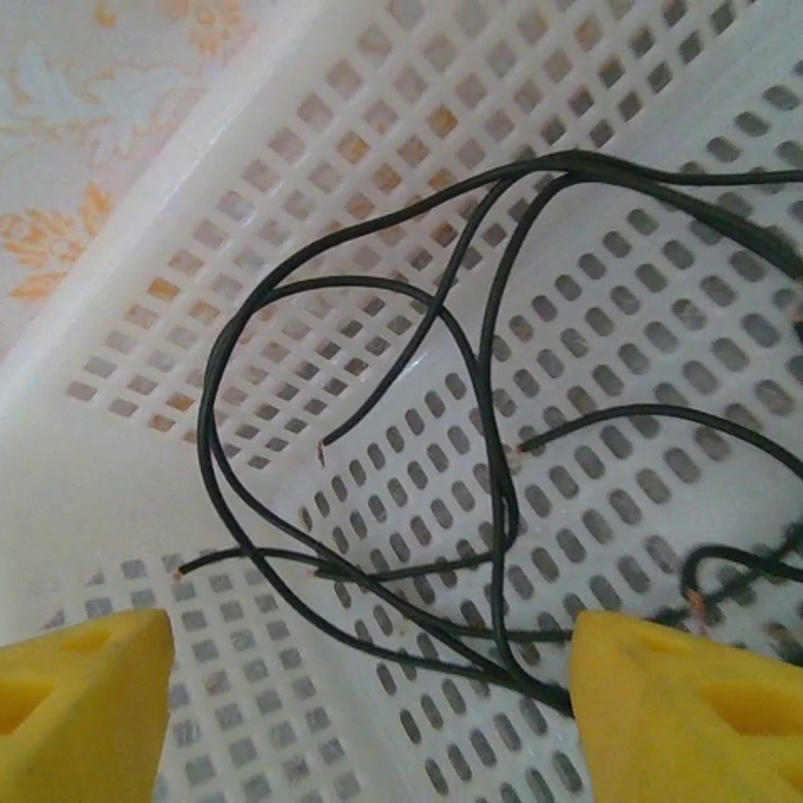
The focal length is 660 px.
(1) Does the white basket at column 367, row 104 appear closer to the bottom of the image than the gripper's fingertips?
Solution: no
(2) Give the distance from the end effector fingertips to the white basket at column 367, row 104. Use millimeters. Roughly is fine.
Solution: 131 mm
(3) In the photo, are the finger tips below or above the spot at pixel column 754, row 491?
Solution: below
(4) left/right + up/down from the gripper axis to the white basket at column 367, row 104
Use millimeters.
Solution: 2 mm to the left; 67 mm up
